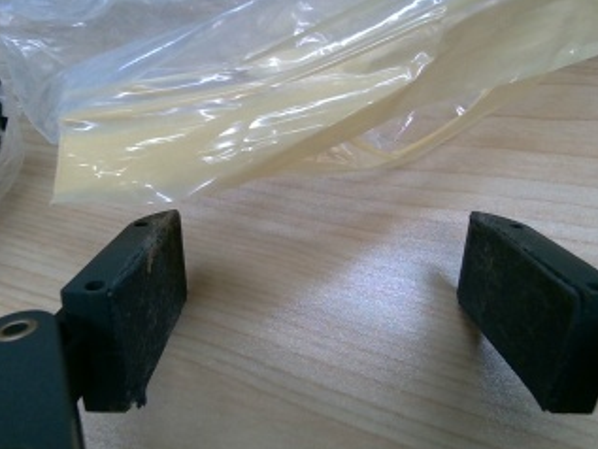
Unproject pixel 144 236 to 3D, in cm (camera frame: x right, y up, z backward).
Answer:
(-2.9, -0.2, -7.7)

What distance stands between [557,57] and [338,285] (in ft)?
0.372

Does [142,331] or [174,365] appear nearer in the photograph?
[142,331]

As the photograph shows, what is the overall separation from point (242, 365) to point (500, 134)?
10.5 cm

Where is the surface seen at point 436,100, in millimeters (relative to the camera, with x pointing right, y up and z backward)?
(45, 41, -136)

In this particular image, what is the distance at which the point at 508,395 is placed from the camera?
95 millimetres

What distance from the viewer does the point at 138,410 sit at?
9.1cm

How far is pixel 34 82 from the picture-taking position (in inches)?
4.88

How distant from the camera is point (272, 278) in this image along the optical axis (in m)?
0.106

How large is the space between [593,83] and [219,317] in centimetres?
14.8

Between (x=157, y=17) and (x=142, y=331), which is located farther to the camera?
(x=157, y=17)

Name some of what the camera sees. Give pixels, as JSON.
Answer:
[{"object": "crumpled plastic bag", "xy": [315, 102]}]

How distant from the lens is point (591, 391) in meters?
0.067

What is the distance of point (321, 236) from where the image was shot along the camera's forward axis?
0.369 feet

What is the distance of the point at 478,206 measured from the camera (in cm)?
11.9

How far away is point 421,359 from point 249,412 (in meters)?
0.042

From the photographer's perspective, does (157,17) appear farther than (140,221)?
Yes

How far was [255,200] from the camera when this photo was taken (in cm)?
11.7
